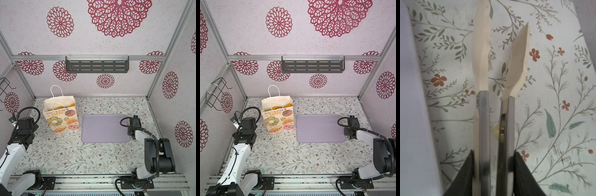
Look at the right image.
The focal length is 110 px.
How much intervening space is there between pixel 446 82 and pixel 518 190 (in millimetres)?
111

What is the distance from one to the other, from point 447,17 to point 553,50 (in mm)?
148

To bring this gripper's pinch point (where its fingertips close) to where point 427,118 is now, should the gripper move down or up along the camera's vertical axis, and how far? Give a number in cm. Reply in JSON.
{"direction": "up", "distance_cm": 3.0}

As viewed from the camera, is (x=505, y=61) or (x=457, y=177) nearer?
(x=457, y=177)

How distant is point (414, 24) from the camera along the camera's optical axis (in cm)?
11.8

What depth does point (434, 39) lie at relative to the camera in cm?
12.2

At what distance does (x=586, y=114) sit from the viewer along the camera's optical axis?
16.3 cm

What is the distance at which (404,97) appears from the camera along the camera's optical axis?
10.6 centimetres

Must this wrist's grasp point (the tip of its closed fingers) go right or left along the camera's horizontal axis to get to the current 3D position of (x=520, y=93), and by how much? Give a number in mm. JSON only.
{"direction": "right", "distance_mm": 32}

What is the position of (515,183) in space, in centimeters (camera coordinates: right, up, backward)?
(1.2, -5.7, -7.9)

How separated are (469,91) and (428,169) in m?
0.082

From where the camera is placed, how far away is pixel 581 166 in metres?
0.151

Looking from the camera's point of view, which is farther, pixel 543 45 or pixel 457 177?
pixel 543 45

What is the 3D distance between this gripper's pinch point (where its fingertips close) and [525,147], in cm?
5.4

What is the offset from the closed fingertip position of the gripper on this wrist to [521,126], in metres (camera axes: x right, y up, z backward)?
(0.032, 0.015, -0.040)

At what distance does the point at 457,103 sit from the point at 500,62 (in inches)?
2.80

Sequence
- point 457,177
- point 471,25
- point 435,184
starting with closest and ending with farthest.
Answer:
point 457,177 → point 435,184 → point 471,25

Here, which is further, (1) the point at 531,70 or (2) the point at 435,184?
(1) the point at 531,70

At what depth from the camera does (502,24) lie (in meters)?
0.147

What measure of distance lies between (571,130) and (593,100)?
0.060 m

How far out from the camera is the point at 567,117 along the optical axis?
15.4 cm

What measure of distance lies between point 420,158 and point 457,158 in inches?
1.33

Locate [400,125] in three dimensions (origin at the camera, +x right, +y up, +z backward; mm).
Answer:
(-93, -24, -103)

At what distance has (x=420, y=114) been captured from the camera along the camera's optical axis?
108mm

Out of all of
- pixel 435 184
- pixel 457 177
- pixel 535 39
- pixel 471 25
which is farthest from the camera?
pixel 535 39

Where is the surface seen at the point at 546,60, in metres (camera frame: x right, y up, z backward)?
(0.070, 0.050, -0.158)

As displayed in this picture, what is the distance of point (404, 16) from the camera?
11.2cm
